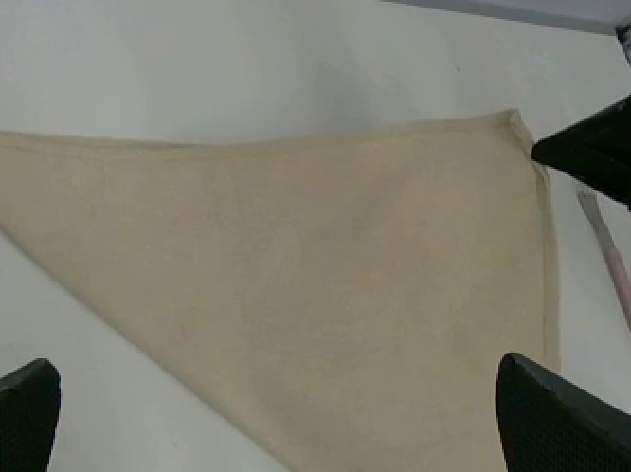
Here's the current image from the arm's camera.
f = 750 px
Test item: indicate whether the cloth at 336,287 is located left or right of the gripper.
Right for the cloth at 336,287.
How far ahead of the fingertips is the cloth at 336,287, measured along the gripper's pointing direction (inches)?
11.3 inches more.
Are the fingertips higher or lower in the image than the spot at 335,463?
The fingertips are higher in the image.
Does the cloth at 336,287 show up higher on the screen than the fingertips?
Yes.
